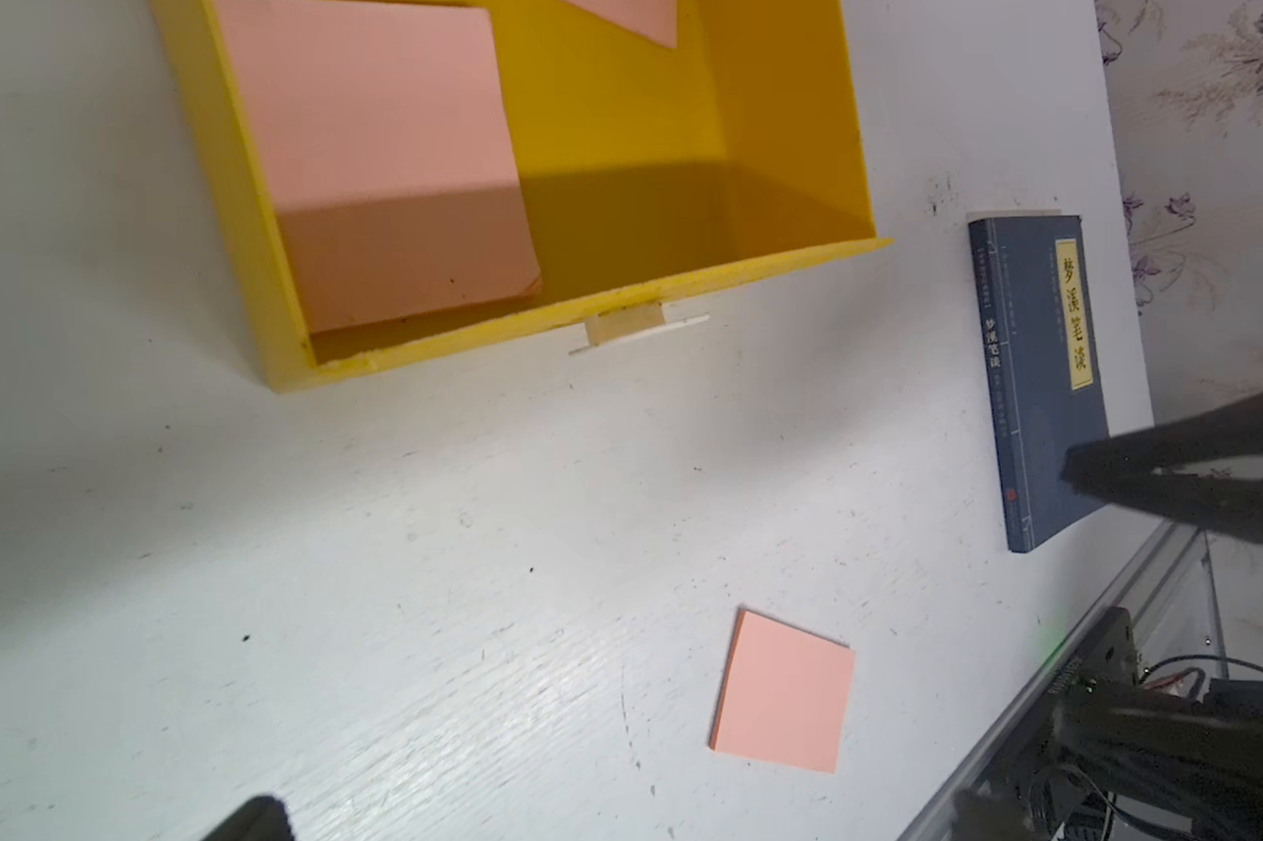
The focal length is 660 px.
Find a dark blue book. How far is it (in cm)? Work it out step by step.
Position in the image: (1031, 253)
Endpoints: (1024, 215), (1062, 529)
Size in pixels = sqrt((1062 - 1024)^2 + (529 - 215)^2) = 316 px
Real size ≈ 18.5 cm
Distance from the camera = focal length * real size / size in pixels = 660 * 18.5 / 316 = 38.6 cm
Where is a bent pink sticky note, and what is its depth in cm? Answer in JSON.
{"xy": [369, 93], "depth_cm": 18.4}
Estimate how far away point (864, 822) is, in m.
0.312
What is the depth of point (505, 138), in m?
0.205
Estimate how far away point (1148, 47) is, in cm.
55.6
